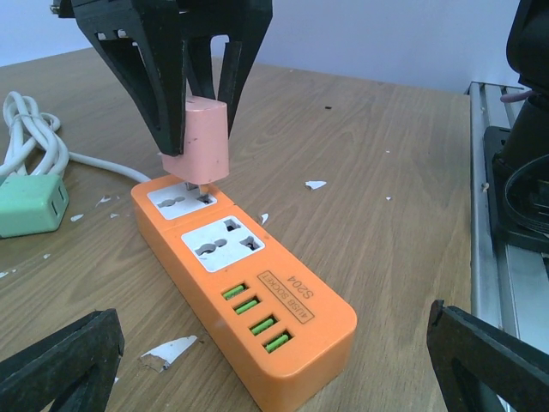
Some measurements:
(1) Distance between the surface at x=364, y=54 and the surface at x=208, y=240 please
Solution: 50.5cm
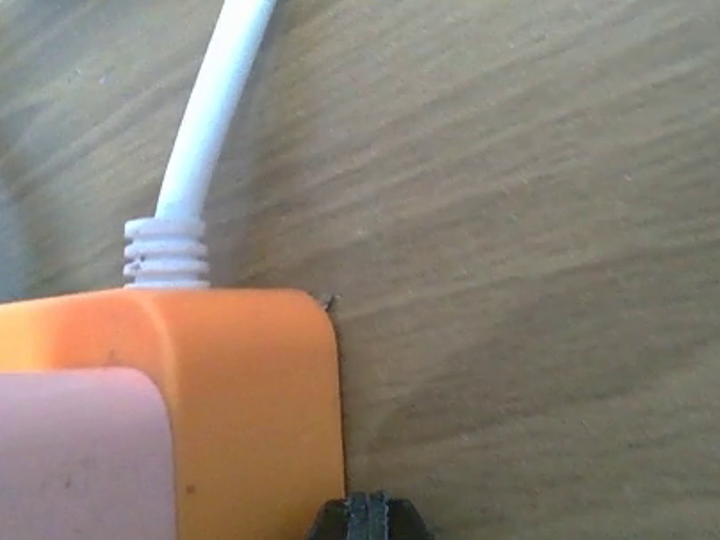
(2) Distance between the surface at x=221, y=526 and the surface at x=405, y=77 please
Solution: 6.4cm
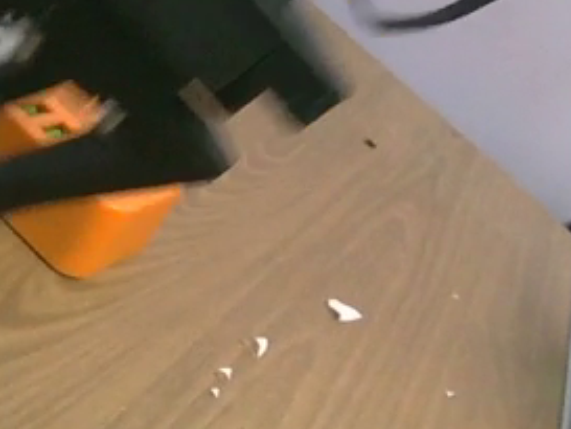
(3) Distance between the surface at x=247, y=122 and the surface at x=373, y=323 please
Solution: 13.2cm
